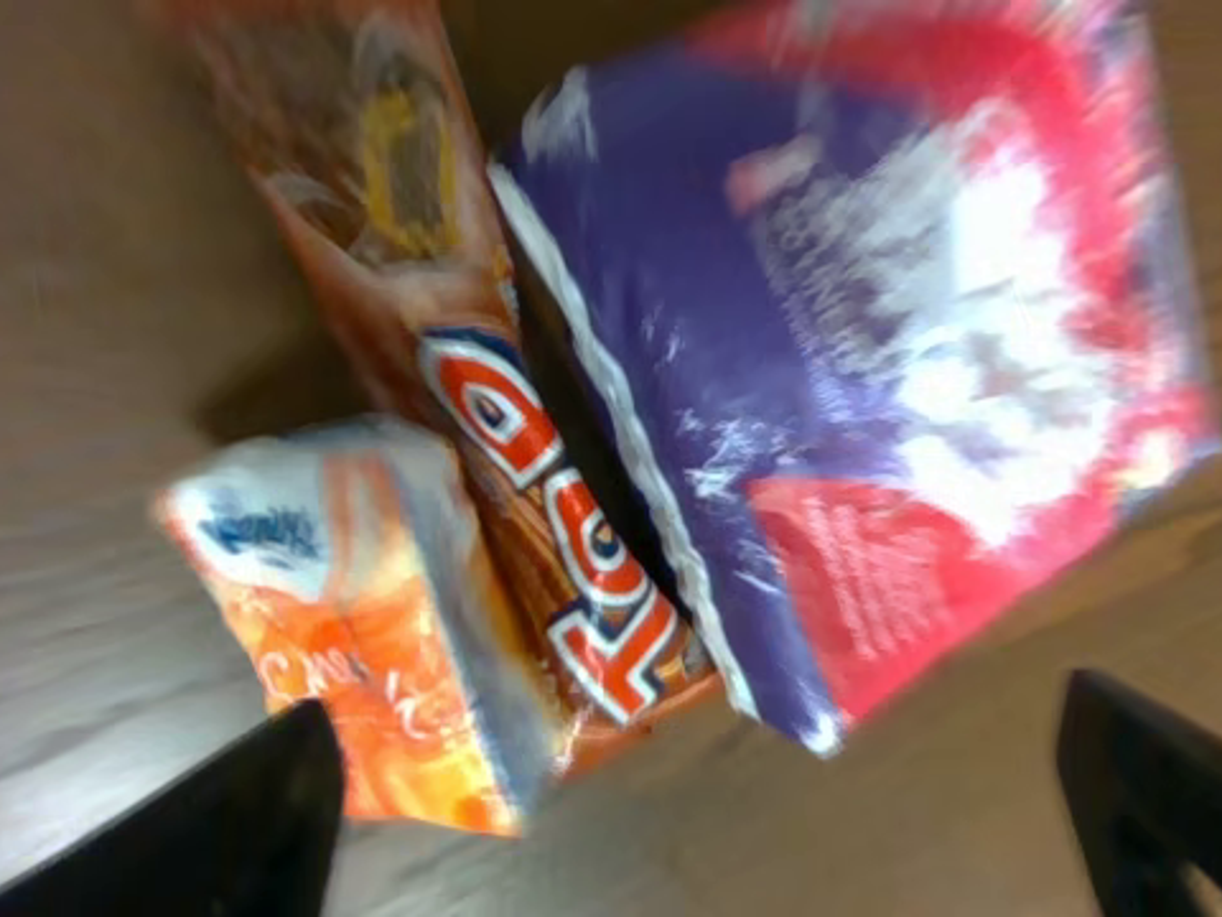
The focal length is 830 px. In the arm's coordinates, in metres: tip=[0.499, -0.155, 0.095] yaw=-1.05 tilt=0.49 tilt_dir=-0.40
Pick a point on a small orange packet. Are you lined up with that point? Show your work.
Small orange packet: at (319, 523)
Spot straight below the gripper: (527, 581)
Gap right in the image ≈ -0.038 m
Gap up in the image ≈ 0.016 m
Image right, in the arm's axes = (cos(yaw), sin(yaw)) = (cos(-1.05), sin(-1.05)) = (0.498, -0.867)
Image up, in the arm's axes = (-sin(yaw), cos(yaw)) = (0.867, 0.498)
Move = gap right × image right + gap up × image up = -0.038 × (0.498, -0.867) + 0.016 × (0.867, 0.498) = (-0.005, 0.041) m
New position = tip + move = (0.499, -0.155) + (-0.005, 0.041) = (0.494, -0.114) m
Distance to move = √((-0.005)² + 0.041²) = 0.041 m
Lined up (within 0.02 m)? 0.041 ≥ 0.02, so no
